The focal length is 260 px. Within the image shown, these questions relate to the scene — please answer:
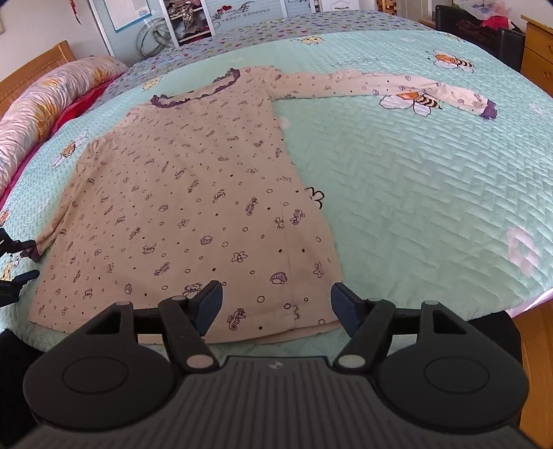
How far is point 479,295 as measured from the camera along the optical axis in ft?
0.494

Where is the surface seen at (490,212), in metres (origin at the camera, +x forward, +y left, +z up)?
(0.190, -0.210, 0.013)

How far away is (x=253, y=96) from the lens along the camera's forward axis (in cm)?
42.1

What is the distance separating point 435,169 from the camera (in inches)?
9.43

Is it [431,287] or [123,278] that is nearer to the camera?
[431,287]

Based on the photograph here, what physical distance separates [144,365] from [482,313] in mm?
212

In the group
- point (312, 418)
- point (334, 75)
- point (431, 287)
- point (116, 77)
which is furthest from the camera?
point (116, 77)

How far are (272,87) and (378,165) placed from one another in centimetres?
27.6

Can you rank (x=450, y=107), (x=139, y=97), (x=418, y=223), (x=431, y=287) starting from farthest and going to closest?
(x=139, y=97) → (x=450, y=107) → (x=418, y=223) → (x=431, y=287)

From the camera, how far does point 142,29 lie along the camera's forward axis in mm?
1638

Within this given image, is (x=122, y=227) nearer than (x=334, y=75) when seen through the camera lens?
Yes

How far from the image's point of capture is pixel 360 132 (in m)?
0.303

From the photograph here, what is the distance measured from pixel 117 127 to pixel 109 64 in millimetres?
1122

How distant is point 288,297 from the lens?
189mm

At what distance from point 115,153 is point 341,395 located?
0.552m

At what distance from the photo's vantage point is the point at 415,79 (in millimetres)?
337

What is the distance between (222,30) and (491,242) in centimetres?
251.7

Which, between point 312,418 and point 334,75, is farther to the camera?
point 334,75

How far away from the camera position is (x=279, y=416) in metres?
0.040

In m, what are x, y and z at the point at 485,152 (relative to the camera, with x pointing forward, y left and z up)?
(0.238, -0.264, 0.092)

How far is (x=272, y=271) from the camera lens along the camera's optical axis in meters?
0.204

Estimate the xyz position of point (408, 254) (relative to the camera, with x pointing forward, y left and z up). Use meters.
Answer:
(0.191, -0.107, -0.023)

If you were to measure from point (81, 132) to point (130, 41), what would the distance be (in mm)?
1948
